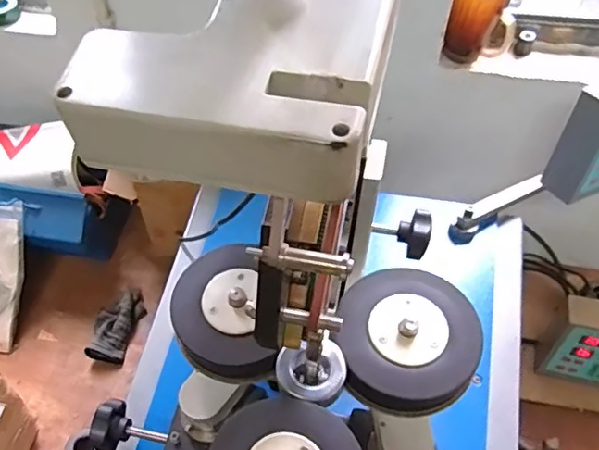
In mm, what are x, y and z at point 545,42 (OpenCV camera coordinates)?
(370, -271, 928)

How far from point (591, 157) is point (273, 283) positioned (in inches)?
21.09

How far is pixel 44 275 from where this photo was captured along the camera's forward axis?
1.01 m

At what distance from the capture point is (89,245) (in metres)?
0.99

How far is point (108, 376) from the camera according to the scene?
0.94 metres

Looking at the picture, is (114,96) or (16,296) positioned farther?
(16,296)

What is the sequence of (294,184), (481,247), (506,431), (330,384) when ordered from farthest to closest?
(481,247)
(506,431)
(330,384)
(294,184)

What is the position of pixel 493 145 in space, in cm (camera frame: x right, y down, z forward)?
(31.6, -12.3, 97.4)

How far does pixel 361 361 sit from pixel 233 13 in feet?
1.19

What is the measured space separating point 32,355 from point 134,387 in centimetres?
37.6

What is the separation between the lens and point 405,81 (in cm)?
92.2

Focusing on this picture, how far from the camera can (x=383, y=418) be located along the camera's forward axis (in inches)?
22.14

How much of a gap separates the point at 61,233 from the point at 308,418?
27.49 inches

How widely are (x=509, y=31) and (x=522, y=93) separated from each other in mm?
107

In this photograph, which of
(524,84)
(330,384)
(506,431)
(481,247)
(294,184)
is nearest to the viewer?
(294,184)

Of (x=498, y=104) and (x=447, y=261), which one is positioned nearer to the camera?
(x=447, y=261)

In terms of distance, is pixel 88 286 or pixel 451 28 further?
pixel 88 286

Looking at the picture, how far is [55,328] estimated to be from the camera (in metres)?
1.00

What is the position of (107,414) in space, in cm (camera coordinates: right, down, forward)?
(-22.4, 22.1, 60.0)

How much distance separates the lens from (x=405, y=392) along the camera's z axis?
490 mm

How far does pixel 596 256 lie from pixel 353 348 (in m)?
0.94

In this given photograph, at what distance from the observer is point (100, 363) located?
944 mm

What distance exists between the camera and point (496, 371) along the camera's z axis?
72.3cm
